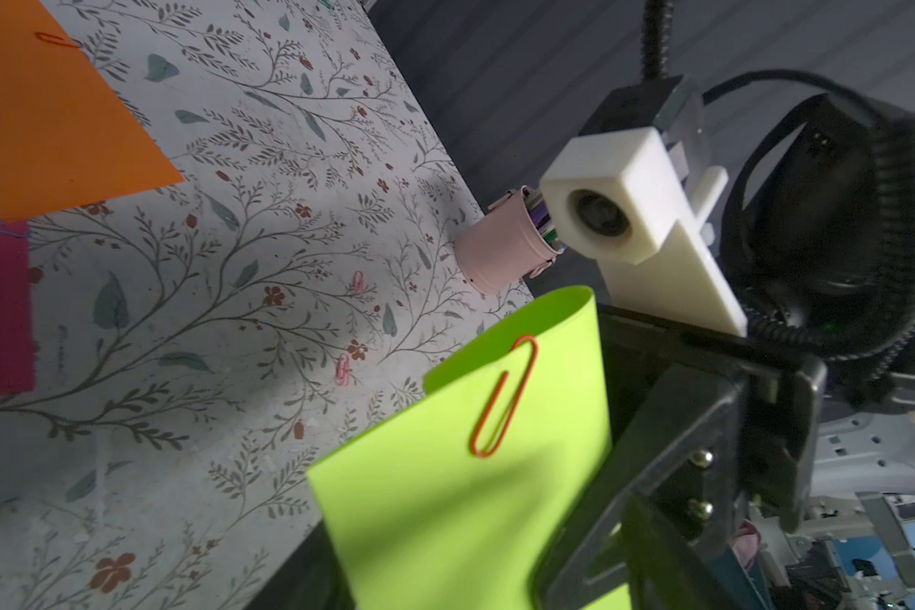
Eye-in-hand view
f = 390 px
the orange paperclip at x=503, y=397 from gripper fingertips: 0.031 m
